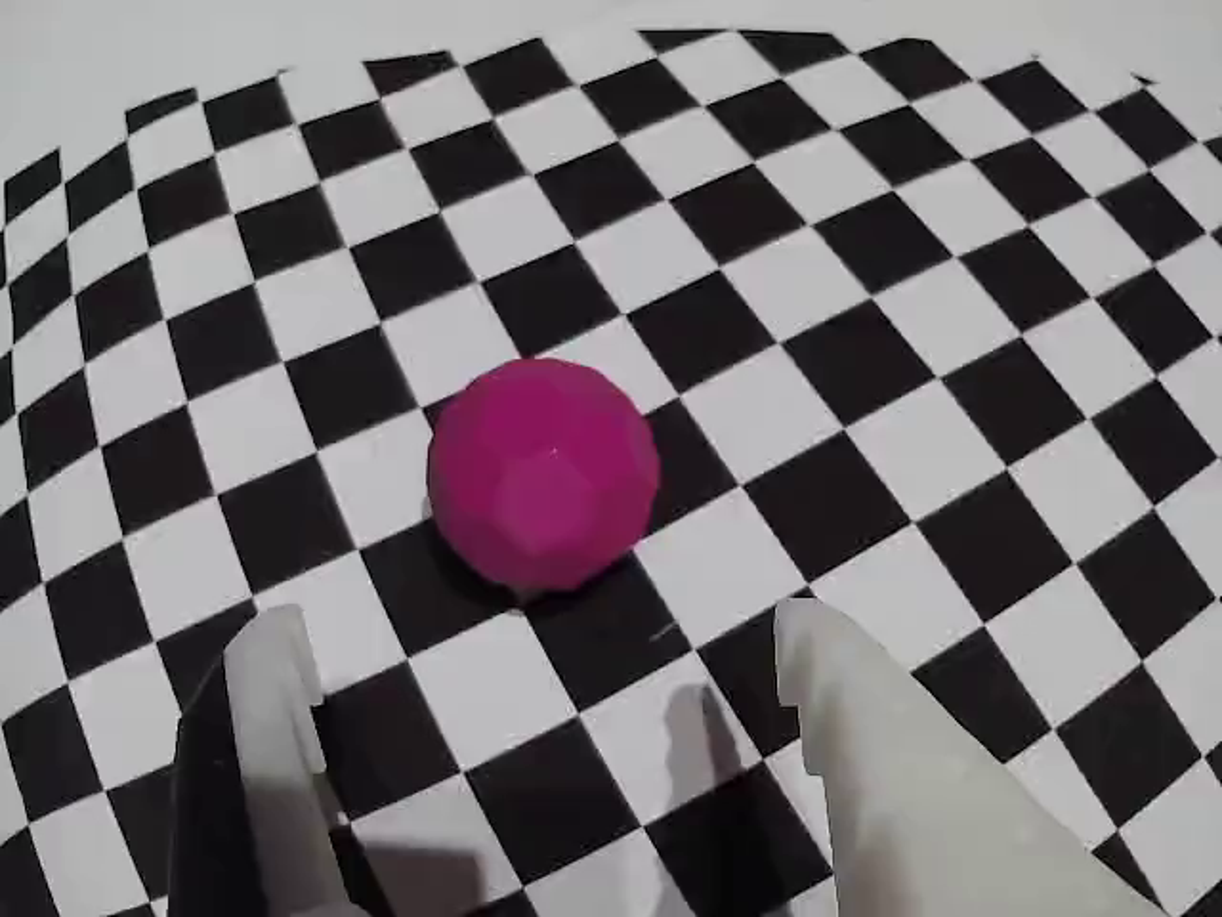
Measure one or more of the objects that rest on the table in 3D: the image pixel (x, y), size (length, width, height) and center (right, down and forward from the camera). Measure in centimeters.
1. magenta faceted ball: [543, 474], [3.1, 2.8, 3.1], [-0.9, 0.5, 15.2] cm

